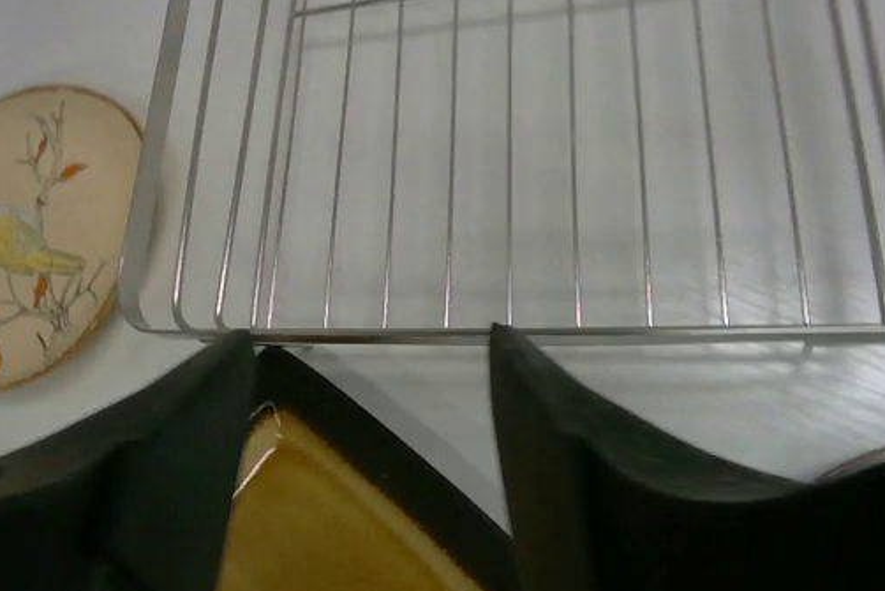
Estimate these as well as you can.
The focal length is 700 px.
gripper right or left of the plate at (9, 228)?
right
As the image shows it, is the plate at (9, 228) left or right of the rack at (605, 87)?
left
